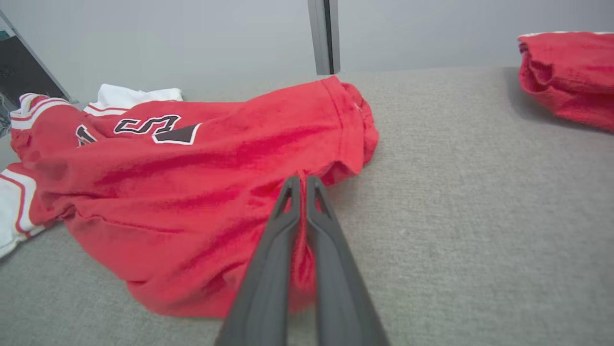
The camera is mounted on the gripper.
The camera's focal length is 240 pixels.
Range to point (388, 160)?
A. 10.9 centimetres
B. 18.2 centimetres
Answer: B
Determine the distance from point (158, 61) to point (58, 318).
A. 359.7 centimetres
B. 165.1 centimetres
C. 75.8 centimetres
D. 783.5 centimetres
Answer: C
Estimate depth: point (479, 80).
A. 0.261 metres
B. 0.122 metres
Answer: A
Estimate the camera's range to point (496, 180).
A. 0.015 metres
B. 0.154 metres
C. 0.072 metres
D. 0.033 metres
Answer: B
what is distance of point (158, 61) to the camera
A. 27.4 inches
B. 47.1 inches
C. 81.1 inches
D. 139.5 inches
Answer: A
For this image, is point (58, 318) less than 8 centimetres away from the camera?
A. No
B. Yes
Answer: A
